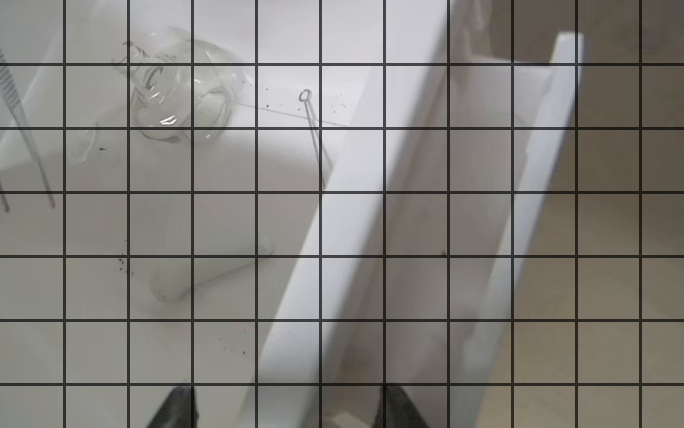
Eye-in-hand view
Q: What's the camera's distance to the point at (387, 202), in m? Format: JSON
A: {"value_m": 0.095}
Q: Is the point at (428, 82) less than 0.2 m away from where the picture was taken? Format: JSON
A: {"value": true}
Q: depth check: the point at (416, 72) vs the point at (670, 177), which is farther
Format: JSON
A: {"value": "point at (670, 177)"}
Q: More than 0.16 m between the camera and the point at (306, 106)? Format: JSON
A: {"value": true}
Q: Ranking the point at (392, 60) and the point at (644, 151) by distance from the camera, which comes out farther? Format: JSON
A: {"value": "point at (644, 151)"}
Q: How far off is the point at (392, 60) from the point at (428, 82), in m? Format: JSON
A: {"value_m": 0.009}
